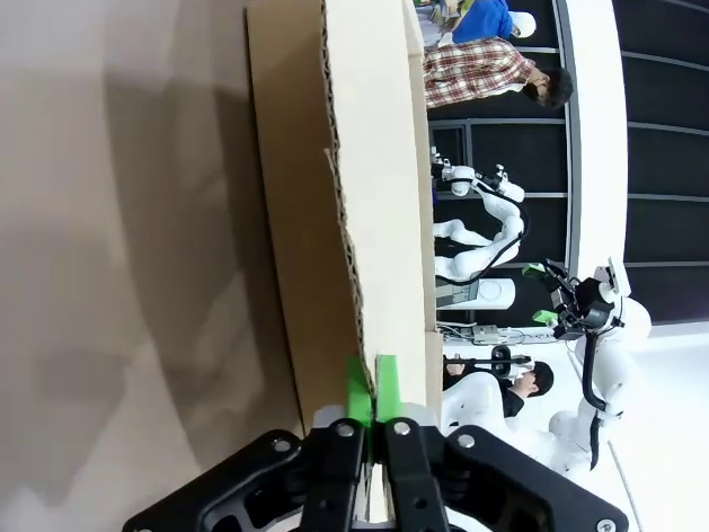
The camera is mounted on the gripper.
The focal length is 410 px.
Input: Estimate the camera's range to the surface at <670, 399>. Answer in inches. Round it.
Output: 130 inches.
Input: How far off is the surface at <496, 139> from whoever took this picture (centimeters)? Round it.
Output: Roughly 426 centimeters.
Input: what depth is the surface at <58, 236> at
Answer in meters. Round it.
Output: Approximately 0.10 meters.
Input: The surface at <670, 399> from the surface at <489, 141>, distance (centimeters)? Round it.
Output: Roughly 355 centimeters in a straight line.
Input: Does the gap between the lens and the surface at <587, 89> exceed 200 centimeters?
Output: Yes.
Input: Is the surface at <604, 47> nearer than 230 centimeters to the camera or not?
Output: No.
